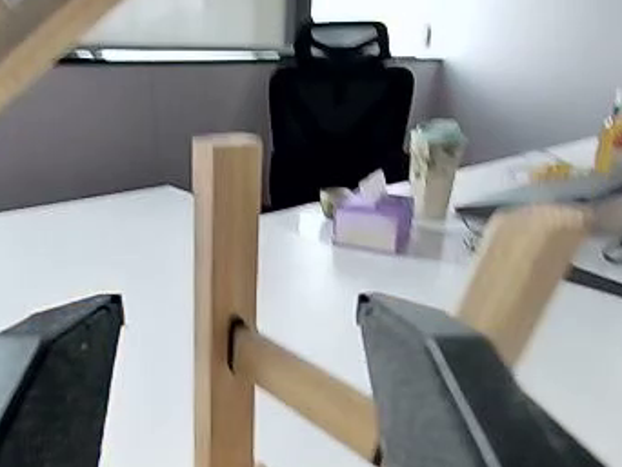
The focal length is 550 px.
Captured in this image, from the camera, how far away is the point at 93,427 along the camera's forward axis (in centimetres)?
8.3

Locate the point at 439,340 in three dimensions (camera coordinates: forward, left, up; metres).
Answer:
(0.075, -0.017, -0.015)

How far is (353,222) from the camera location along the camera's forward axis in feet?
2.621

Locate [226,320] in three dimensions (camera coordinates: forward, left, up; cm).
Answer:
(27.2, 4.3, -4.4)

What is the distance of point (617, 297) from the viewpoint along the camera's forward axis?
69.5cm

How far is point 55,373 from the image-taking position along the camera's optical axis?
6.9cm

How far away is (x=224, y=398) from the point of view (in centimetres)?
27.4

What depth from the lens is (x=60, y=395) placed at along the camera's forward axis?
70 mm

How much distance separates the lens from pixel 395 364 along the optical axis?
0.277ft

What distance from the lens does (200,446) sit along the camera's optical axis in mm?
282

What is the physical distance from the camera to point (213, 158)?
25.7cm

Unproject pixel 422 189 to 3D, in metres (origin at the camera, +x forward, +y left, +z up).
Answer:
(0.941, -0.183, 0.070)
